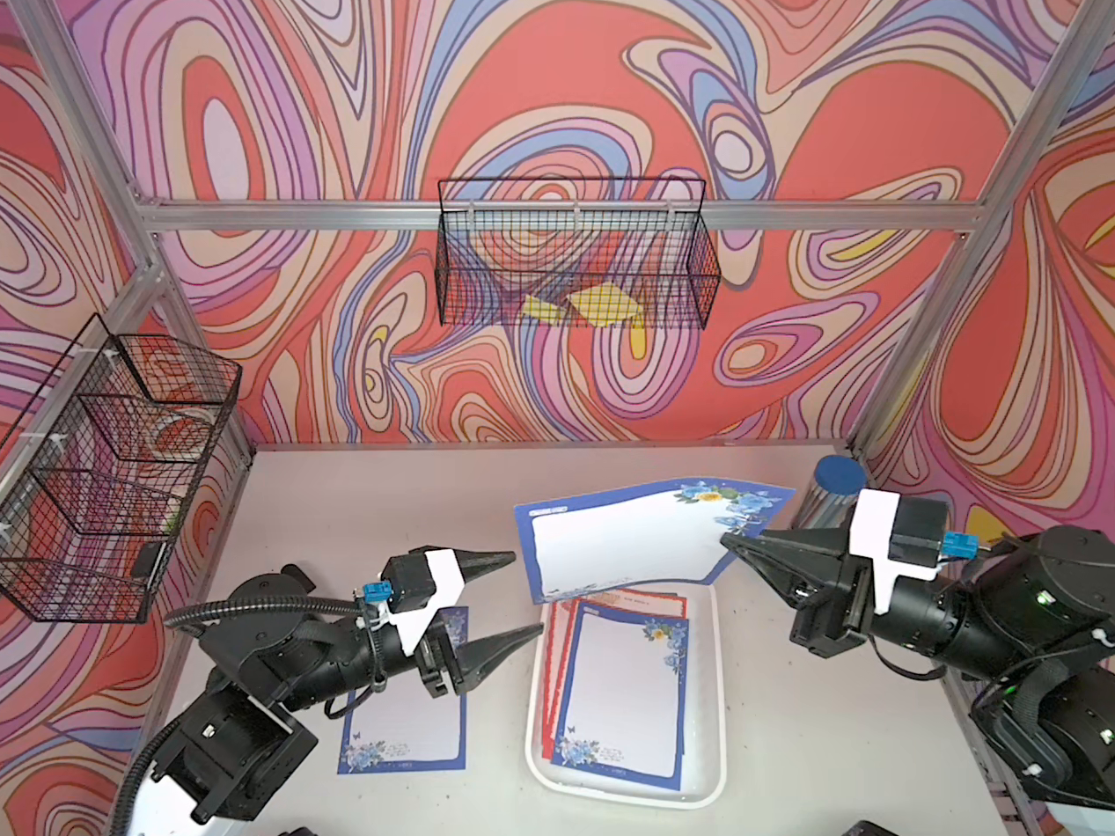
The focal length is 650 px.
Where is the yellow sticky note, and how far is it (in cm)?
(602, 304), 92.6 cm
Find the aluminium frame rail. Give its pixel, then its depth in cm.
(153, 214), 89.0 cm
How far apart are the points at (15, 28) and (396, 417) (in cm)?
69.9
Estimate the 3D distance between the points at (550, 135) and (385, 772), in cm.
87.4
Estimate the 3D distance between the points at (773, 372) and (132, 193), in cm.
103.4
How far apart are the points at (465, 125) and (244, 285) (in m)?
0.425
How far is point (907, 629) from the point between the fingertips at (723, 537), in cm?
13.2
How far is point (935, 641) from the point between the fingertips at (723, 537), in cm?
15.6
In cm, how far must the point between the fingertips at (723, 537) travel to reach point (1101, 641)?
21.6
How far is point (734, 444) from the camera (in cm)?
125.3
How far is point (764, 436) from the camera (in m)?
1.275
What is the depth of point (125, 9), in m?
0.739
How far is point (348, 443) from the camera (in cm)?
125.7
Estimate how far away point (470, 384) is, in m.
1.162
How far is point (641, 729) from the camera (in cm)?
87.9
